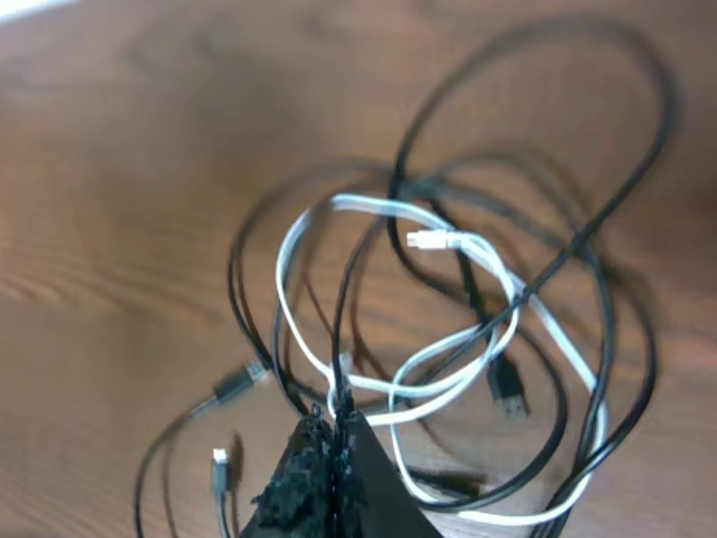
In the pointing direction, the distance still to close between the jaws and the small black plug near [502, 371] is 6.2 in.
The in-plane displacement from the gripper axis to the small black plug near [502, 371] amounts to 4.0 in right and 3.5 in down.
